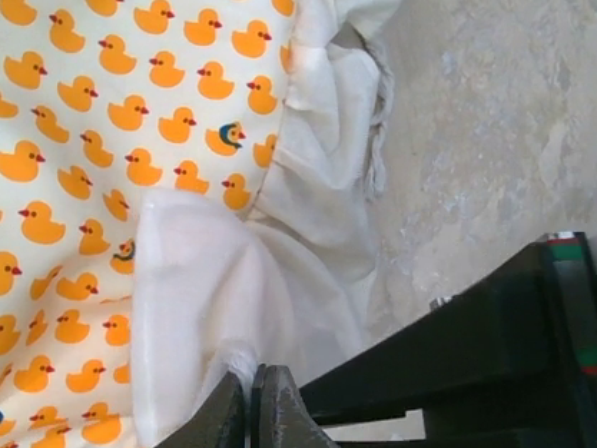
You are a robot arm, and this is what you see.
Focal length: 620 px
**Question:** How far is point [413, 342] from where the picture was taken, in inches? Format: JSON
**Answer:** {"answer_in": 6.0}

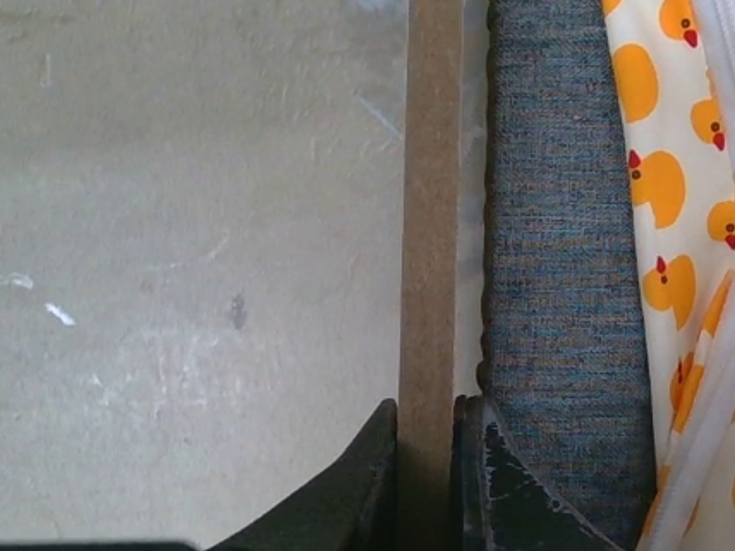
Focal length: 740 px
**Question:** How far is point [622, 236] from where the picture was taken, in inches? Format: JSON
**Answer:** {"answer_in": 5.7}

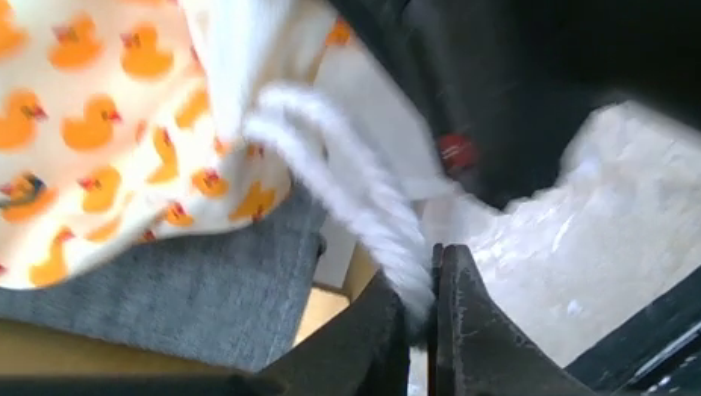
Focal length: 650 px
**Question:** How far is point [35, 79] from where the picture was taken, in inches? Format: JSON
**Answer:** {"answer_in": 6.7}

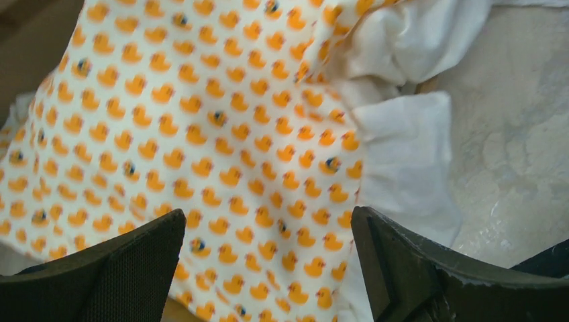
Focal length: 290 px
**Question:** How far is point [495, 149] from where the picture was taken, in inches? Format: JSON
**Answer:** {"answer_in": 12.8}

